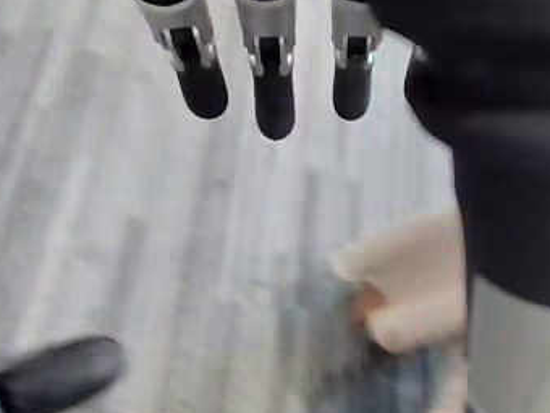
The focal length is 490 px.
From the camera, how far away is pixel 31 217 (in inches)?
22.33

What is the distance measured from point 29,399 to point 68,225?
0.180m

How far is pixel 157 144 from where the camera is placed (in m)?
0.650

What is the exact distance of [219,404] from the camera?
597 millimetres

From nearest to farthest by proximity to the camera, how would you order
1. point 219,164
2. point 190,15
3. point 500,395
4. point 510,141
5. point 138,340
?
point 510,141, point 500,395, point 190,15, point 138,340, point 219,164

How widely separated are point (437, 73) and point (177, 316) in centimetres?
58.0

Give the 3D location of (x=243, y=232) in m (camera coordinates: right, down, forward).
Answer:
(-0.041, 0.035, 0.674)

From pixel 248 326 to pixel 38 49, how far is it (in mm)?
423

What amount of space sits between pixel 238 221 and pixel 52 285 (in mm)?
231

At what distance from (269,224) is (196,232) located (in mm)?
106

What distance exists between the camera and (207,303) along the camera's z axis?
0.625 metres

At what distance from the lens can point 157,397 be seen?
57.1 centimetres

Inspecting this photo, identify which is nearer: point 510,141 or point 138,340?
point 510,141

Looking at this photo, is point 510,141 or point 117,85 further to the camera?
point 117,85

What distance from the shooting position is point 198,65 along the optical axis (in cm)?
15.5

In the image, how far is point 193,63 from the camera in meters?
0.154

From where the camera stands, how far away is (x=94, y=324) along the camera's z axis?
564mm

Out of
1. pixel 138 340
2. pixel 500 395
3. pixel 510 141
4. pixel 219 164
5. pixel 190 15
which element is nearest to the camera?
pixel 510 141

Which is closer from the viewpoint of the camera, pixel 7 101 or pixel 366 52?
pixel 366 52

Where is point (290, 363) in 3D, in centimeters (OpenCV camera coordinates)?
(2.2, 20.6, 65.0)

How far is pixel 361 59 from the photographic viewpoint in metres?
0.151

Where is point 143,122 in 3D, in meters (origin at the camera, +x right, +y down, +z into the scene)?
(-0.168, -0.108, 0.647)

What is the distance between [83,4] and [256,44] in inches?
23.12
